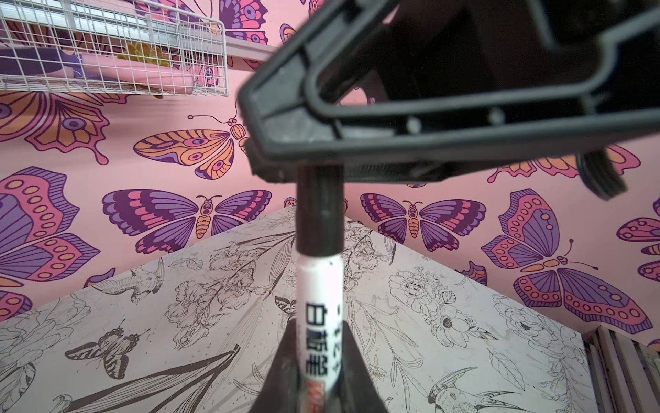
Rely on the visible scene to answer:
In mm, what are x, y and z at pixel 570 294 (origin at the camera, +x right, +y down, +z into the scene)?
(518, 176, 473)

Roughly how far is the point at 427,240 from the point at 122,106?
71.8 cm

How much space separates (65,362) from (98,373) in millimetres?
53

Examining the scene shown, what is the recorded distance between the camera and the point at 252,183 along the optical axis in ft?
2.093

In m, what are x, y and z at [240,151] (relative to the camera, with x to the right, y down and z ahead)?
(-0.191, -0.116, 0.579)

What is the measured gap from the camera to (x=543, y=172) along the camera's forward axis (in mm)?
458

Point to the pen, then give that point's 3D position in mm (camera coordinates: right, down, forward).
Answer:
(319, 286), at (1, 21, 62)

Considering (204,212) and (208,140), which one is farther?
(204,212)

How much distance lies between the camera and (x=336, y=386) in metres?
0.062

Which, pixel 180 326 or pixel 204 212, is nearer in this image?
pixel 180 326

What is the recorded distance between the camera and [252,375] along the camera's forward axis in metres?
0.320

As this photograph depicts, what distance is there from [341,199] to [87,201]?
516mm

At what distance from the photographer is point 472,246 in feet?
1.864

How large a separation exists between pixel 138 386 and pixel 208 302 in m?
0.135

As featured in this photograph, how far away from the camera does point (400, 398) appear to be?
0.314 metres

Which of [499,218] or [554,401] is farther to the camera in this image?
[499,218]

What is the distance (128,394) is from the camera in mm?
287

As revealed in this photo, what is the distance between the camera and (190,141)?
1.595ft
